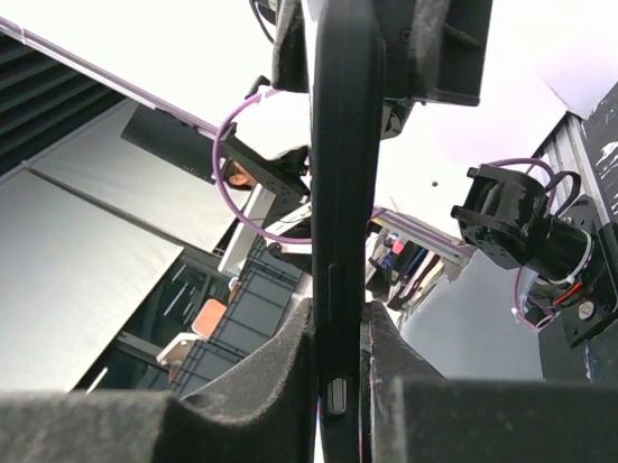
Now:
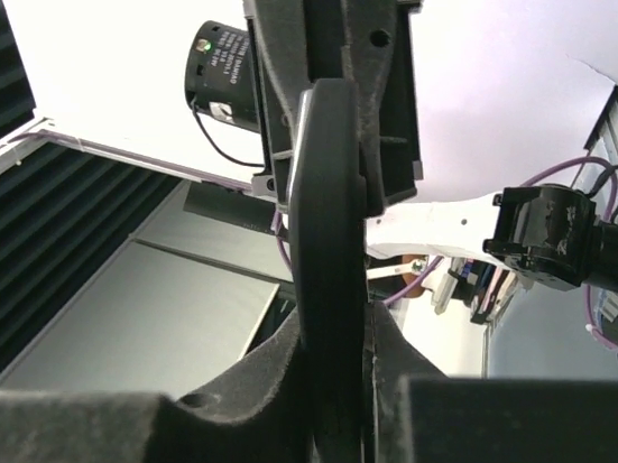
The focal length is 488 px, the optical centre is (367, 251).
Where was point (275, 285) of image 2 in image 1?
[179, 247]
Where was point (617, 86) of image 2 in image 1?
[568, 112]
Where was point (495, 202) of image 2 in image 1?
[469, 174]
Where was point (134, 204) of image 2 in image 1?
[34, 130]
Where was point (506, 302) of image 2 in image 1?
[427, 290]
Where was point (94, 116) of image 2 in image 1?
[47, 8]
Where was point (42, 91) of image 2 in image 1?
out of view
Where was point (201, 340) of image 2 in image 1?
[85, 290]
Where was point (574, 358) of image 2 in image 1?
[493, 338]
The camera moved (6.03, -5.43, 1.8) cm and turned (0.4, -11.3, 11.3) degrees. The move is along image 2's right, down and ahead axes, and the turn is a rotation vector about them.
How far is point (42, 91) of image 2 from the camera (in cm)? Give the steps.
Match in image 1: out of view, so can't triangulate
Estimated depth ~ 83.7 cm
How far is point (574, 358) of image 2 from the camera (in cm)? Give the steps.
Match in image 1: (493, 338)
Lens distortion: small
Without the rotation = (493, 338) rotated by (-0.4, 11.3, -11.3) degrees = (619, 310)
Shift in y = 310 - 358 = -48 px
Pixels from centre = 310 - 251 = 59 px
Depth = (focal length * move down - pixels from centre * move ahead) / shift = (488 * (-5.43) - 59 * 1.8) / (-48) = (-2649.84 - 106.2) / (-48) = -2756.04 / (-48) = 57.4 cm
